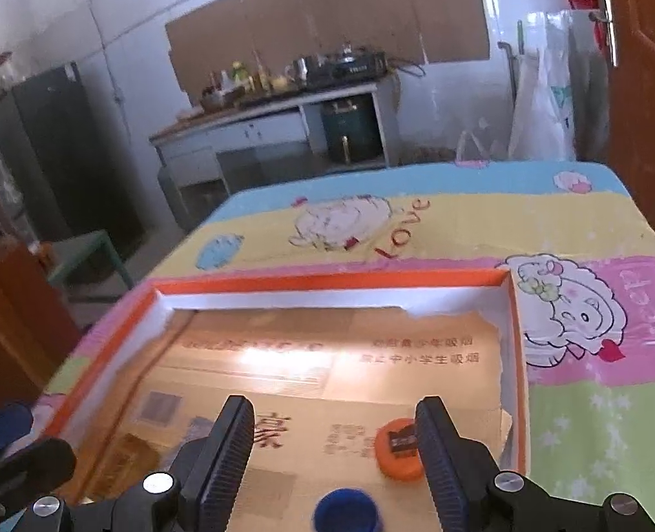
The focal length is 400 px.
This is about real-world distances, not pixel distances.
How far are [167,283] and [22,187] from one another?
8.605ft

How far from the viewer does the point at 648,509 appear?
113mm

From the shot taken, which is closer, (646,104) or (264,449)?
(264,449)

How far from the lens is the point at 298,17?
6.025 feet

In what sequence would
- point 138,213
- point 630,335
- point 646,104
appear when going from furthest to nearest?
point 138,213 > point 646,104 > point 630,335

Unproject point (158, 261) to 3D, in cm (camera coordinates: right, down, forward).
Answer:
(-106.8, -4.6, 236.9)

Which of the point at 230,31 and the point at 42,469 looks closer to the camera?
the point at 42,469

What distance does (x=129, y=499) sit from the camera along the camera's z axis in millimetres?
64

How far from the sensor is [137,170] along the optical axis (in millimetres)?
2704

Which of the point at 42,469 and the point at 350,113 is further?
the point at 350,113

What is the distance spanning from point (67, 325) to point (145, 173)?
2.69m

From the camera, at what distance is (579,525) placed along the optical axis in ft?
0.18

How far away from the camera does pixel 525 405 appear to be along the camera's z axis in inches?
6.08

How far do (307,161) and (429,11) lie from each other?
3.298 ft

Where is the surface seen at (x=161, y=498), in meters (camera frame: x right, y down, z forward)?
(-0.035, 0.046, 0.066)

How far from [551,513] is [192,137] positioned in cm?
204.1

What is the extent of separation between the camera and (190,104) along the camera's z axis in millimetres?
2296

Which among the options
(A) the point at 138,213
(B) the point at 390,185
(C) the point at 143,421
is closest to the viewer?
(C) the point at 143,421

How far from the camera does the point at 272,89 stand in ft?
6.27

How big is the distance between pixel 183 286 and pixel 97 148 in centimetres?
273.4

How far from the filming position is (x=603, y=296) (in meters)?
0.24

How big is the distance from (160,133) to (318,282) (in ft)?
6.52

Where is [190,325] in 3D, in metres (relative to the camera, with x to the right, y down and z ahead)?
(-0.117, 0.050, 0.325)
